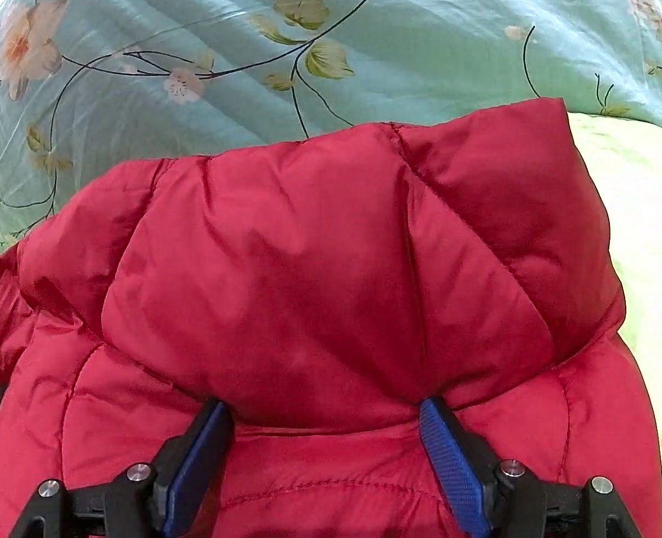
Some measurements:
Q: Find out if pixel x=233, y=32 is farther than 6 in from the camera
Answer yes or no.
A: yes
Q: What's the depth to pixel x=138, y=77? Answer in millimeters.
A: It's about 198 mm away.
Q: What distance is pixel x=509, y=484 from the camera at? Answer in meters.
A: It's 0.056 m away.
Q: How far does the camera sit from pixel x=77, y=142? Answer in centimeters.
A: Looks like 22.3 cm.
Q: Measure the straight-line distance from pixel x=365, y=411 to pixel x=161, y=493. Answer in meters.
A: It's about 0.065 m.
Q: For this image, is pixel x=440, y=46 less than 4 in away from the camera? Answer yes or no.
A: no
